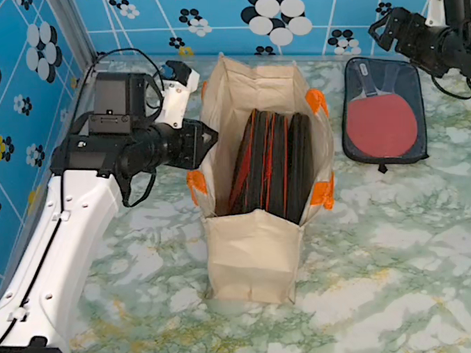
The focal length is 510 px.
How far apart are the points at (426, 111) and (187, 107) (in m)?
0.583
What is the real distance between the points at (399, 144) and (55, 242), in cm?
71.8
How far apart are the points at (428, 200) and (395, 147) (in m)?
0.125
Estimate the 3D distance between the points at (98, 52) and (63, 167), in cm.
79.0
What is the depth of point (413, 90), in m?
1.137
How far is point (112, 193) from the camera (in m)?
0.535
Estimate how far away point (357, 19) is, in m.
1.191
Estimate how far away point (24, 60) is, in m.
1.016
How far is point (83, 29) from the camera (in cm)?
119.8
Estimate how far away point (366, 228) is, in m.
0.958
